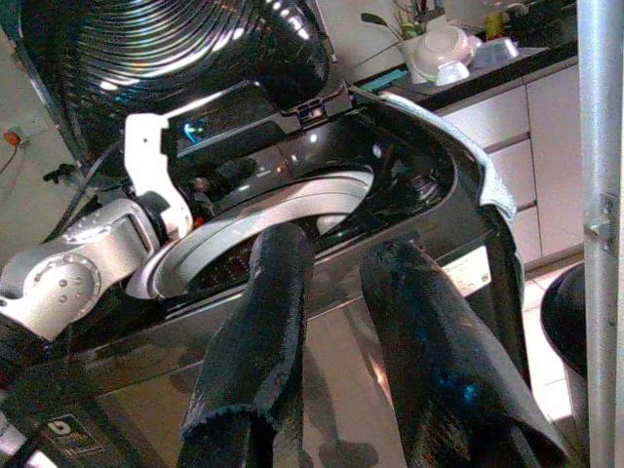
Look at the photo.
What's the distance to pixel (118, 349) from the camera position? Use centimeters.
35.7 centimeters
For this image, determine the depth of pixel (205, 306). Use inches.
13.7 inches
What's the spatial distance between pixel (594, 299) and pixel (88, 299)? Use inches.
18.6 inches
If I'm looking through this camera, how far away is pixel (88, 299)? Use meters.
0.324 meters
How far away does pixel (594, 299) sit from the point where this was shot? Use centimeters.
38.6 centimeters
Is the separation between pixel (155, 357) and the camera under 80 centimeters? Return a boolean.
True
